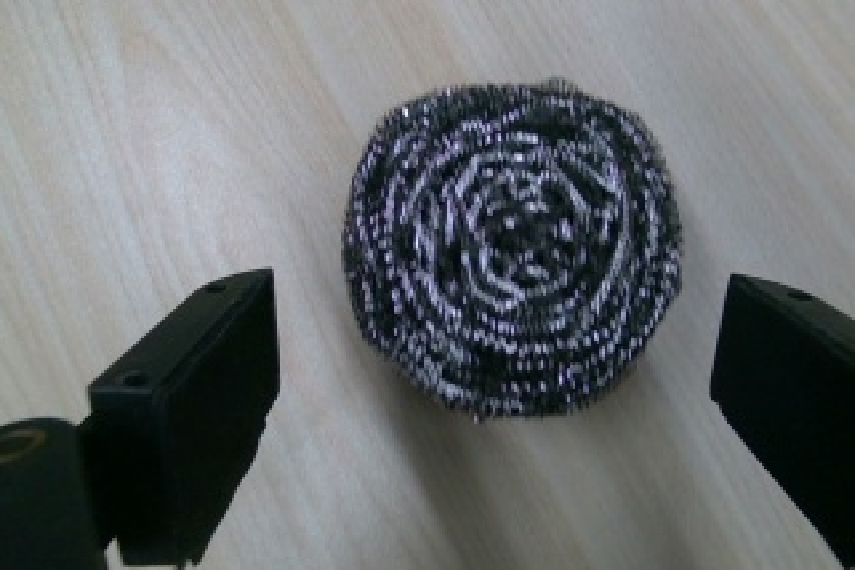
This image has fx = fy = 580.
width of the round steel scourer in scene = 5.9 cm
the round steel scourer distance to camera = 9.8 cm
